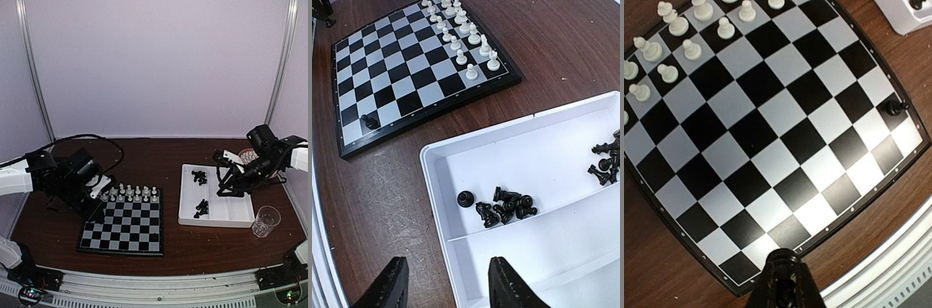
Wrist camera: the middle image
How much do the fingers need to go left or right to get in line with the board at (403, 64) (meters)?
Left: 0.07m
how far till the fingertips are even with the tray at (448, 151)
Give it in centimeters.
17cm
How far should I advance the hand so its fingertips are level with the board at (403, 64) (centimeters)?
29cm
